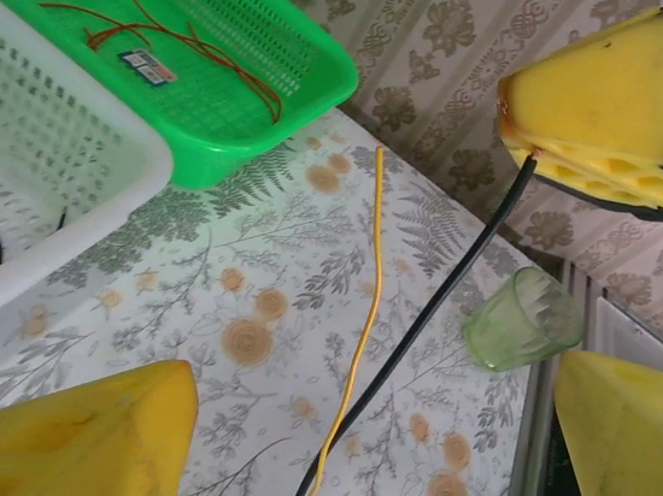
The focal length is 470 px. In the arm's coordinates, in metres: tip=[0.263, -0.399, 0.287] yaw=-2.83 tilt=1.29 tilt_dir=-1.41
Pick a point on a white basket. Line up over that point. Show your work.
White basket: at (62, 147)
Where the gripper would land: below the picture
Offset right in the picture ≈ -0.147 m
Offset up in the picture ≈ 0.227 m
Picture right, in the arm's axes = (cos(yaw), sin(yaw)) = (cos(-2.83), sin(-2.83)) = (-0.952, -0.307)
Picture up, in the arm's axes = (-sin(yaw), cos(yaw)) = (0.307, -0.952)
Move = offset right × picture right + offset up × picture up = -0.147 × (-0.952, -0.307) + 0.227 × (0.307, -0.952) = (0.210, -0.171) m
New position = tip + move = (0.263, -0.399) + (0.210, -0.171) = (0.473, -0.570) m
Distance to move = √(0.210² + (-0.171)²) = 0.271 m
Lined up before moving (within 0.02 m)? 0.271 ≥ 0.02, so no
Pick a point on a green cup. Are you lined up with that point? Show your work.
Green cup: at (538, 336)
Where the gripper would land: below the picture
Offset right in the picture ≈ 0.253 m
Offset up in the picture ≈ 0.171 m
Picture right, in the arm's axes = (cos(yaw), sin(yaw)) = (cos(-2.83), sin(-2.83)) = (-0.952, -0.307)
Picture up, in the arm's axes = (-sin(yaw), cos(yaw)) = (0.307, -0.952)
Move = offset right × picture right + offset up × picture up = 0.253 × (-0.952, -0.307) + 0.171 × (0.307, -0.952) = (-0.188, -0.240) m
New position = tip + move = (0.263, -0.399) + (-0.188, -0.240) = (0.075, -0.639) m
Distance to move = √((-0.188)² + (-0.240)²) = 0.305 m
Lined up (within 0.02 m)? 0.305 ≥ 0.02, so no
